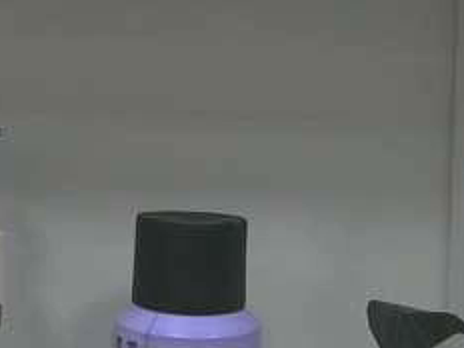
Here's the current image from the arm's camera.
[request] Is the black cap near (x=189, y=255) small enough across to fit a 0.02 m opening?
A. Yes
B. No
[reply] B
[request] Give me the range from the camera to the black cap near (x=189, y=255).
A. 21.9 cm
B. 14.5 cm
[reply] A
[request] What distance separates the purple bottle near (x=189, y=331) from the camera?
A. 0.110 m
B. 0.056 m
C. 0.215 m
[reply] C
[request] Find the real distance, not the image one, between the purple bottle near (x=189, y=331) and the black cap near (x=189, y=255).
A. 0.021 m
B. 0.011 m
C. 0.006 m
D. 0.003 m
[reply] A
